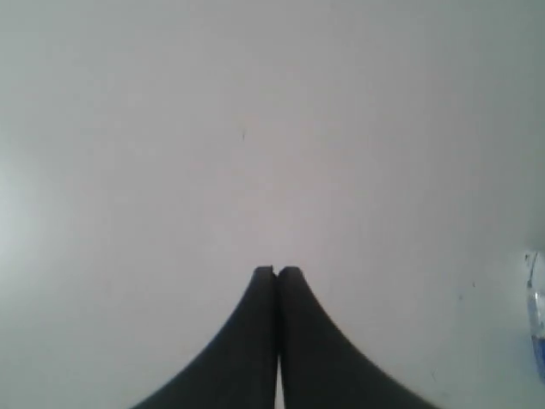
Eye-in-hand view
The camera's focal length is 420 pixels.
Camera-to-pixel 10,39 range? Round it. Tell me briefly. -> Looks like 58 centimetres.
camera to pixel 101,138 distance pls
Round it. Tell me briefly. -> Pixel 101,138 sits about 50 centimetres away.
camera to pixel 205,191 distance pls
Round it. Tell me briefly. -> Roughly 45 centimetres from the viewpoint.
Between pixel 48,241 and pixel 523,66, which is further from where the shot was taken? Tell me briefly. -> That's pixel 48,241.
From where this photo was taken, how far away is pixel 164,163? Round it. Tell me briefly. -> Approximately 47 centimetres.
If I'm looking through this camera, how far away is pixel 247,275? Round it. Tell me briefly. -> The camera is 42 centimetres from pixel 247,275.
